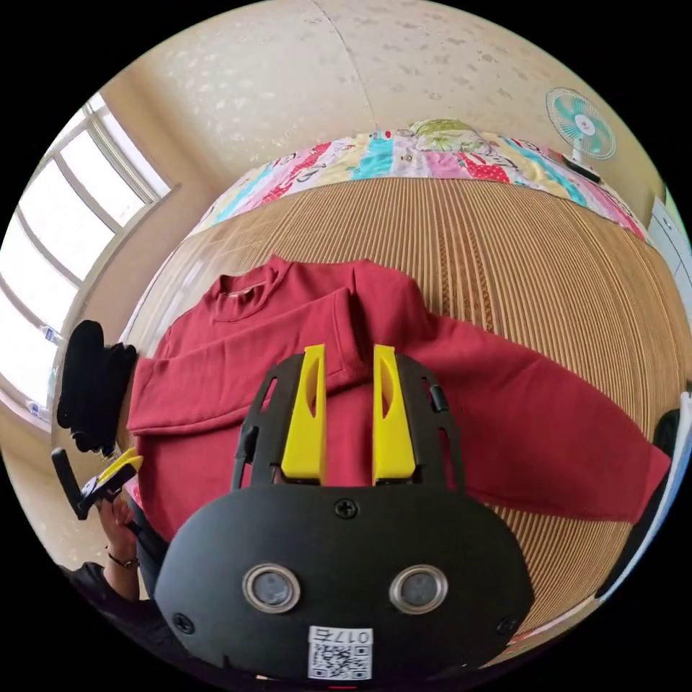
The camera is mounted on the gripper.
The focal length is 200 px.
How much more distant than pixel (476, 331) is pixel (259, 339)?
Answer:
2.3 inches
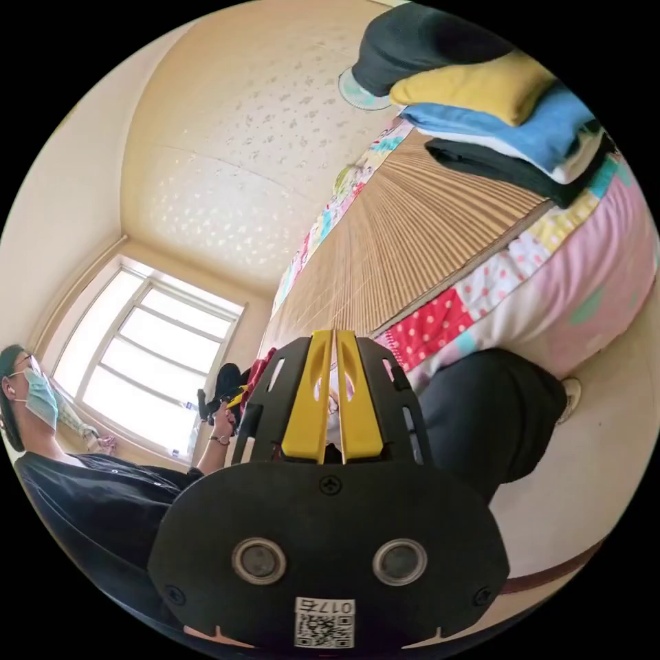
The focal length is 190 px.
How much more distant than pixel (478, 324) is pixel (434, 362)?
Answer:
1.9 inches
